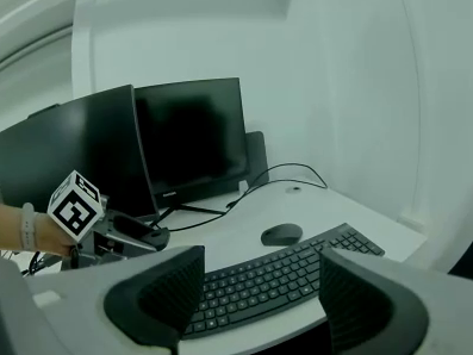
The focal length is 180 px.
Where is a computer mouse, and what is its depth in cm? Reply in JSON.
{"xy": [282, 235], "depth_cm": 42.3}
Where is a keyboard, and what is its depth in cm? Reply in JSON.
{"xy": [254, 290], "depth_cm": 28.8}
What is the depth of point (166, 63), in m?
0.633
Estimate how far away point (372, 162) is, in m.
0.606
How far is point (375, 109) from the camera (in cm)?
54.6
